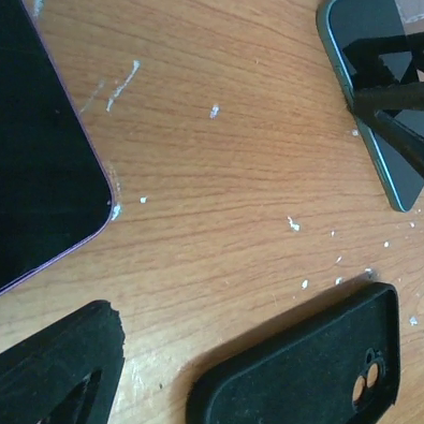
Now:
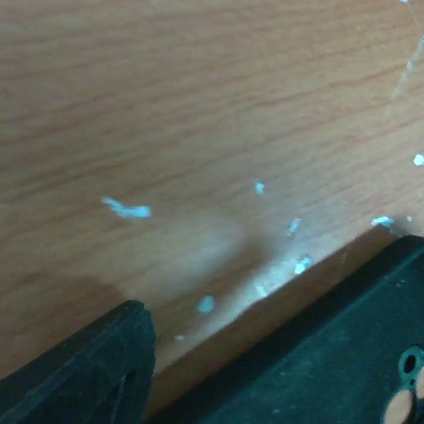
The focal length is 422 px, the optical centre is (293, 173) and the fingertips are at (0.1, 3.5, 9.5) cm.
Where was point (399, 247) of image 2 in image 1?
[377, 285]
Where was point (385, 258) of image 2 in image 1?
[370, 288]
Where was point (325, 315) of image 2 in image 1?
[347, 308]
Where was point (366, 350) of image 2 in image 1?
[355, 339]
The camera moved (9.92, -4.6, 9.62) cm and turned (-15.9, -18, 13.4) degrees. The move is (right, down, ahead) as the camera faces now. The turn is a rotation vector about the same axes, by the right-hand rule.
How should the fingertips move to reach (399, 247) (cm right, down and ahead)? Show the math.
Same point in image 1: (377, 285)
Lens distortion: small
With the camera's turn undone = (377, 285) rotated by (15.9, 18, -13.4) degrees = (537, 131)
Parallax in x = 537 - 399 = 138 px
Pixels from centre = 537 - 293 = 244 px
Depth = (focal length * move right - pixels from centre * move ahead) / parallax = (422 * 9.92 - 244 * 9.62) / 138 = (4186.24 - 2347.28) / 138 = 1838.96 / 138 = 13.3 cm
Right of the camera = (x - centre x) * depth / focal length = (399 - 293) * 13.3 / 422 = 3.3 cm
Down from the camera = (y - centre y) * depth / focal length = (247 - 173) * 13.3 / 422 = 2.3 cm
Offset = (right, down, depth) - fingertips = (3.3, 2.3, 13.3) - (0.1, 3.5, 9.5) = (3.2, -1.2, 3.8) cm
Would the fingertips close on that exact spot? no
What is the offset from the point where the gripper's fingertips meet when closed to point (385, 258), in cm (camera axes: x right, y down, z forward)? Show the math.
Same point in image 1: (370, 288)
Lens distortion: small
With the camera's turn undone = (370, 288) rotated by (15.9, 18, -13.4) degrees = (529, 136)
Parallax in x = 529 - 385 = 144 px
Pixels from centre = 529 - 293 = 236 px
Depth = (focal length * move right - pixels from centre * move ahead) / parallax = (422 * 9.92 - 236 * 9.62) / 144 = (4186.24 - 2270.32) / 144 = 1915.92 / 144 = 13.3 cm
Right of the camera = (x - centre x) * depth / focal length = (385 - 293) * 13.3 / 422 = 2.9 cm
Down from the camera = (y - centre y) * depth / focal length = (258 - 173) * 13.3 / 422 = 2.7 cm
Offset = (right, down, depth) - fingertips = (2.9, 2.7, 13.3) - (0.1, 3.5, 9.5) = (2.8, -0.8, 3.8) cm
Would the fingertips close on that exact spot? no
